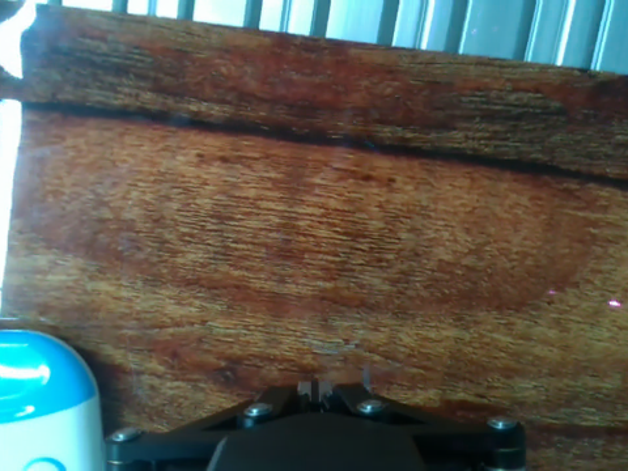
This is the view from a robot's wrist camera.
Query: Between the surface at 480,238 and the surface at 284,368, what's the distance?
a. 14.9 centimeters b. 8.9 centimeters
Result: a.
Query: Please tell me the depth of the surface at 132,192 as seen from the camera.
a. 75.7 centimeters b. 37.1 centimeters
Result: b.
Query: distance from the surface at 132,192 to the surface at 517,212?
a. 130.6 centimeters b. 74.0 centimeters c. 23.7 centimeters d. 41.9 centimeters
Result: c.
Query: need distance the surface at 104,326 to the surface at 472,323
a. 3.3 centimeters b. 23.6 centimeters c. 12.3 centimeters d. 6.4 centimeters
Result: b.
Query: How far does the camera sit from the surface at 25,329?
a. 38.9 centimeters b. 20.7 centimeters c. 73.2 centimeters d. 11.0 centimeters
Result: a.
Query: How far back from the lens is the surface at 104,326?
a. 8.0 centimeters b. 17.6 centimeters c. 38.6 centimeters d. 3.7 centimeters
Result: c.
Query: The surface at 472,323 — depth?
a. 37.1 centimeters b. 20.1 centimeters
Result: a.
